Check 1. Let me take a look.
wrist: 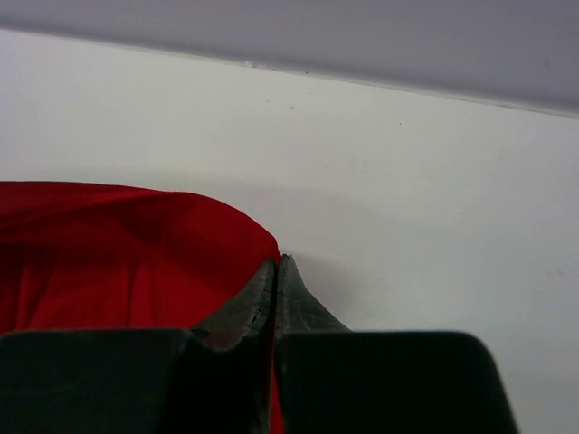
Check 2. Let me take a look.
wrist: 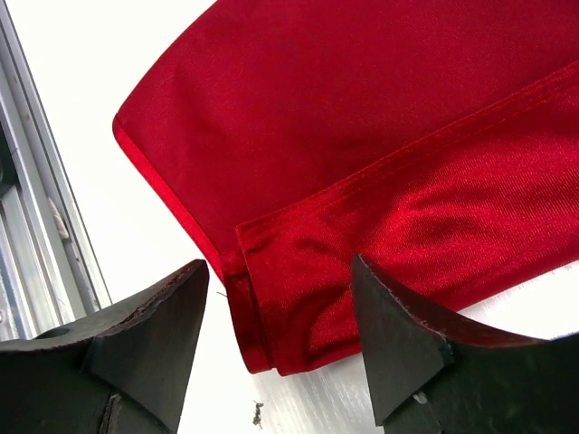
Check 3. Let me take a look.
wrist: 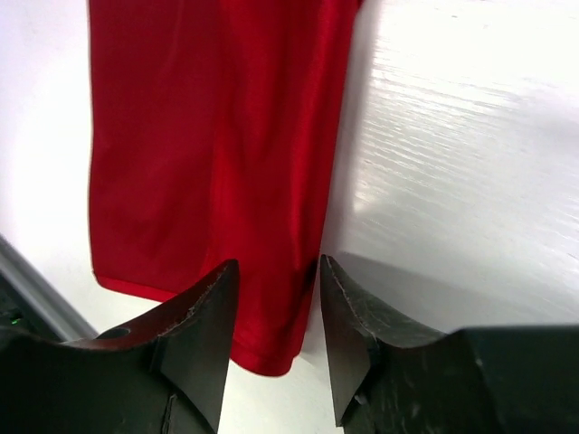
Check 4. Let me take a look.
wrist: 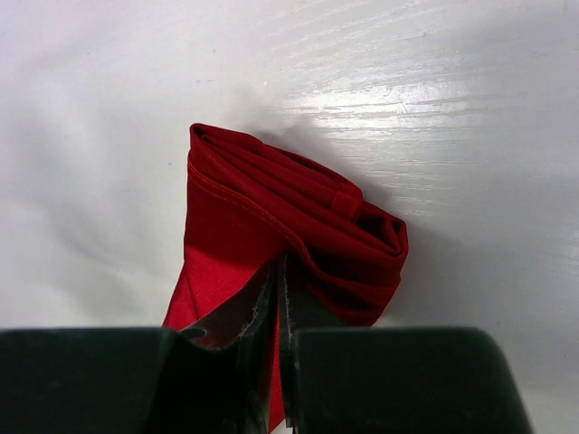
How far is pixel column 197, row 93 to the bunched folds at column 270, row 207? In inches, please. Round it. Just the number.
3

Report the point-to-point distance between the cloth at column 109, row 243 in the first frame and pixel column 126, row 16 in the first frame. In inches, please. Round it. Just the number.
9

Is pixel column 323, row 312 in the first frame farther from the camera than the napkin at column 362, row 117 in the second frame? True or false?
false

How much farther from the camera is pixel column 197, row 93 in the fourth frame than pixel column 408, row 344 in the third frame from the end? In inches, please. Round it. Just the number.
3

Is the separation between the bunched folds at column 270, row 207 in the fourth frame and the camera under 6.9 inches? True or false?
true

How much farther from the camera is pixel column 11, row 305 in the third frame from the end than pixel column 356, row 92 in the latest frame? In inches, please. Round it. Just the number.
6

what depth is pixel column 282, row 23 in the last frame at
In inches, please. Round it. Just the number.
5

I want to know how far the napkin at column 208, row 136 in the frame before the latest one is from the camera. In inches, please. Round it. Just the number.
7

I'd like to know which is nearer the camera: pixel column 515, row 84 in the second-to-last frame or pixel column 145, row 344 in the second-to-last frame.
pixel column 145, row 344 in the second-to-last frame

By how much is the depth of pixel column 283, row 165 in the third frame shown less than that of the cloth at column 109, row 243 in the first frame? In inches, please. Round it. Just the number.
5

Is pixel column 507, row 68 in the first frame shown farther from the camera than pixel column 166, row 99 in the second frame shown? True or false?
true

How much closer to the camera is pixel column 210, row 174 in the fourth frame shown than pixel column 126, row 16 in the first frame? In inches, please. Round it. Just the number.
8

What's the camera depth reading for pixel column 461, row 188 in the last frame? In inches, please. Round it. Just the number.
4

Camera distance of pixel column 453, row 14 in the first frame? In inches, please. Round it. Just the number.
10

